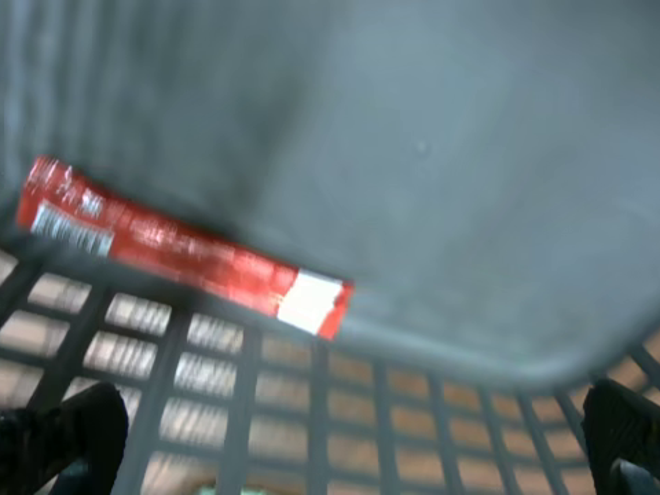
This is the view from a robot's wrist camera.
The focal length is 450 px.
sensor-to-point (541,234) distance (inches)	8.8
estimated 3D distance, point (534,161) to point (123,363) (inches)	8.1
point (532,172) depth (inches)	8.0
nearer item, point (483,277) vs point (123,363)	point (123,363)
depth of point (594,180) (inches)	8.2
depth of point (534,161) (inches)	7.9
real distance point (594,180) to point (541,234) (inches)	1.4
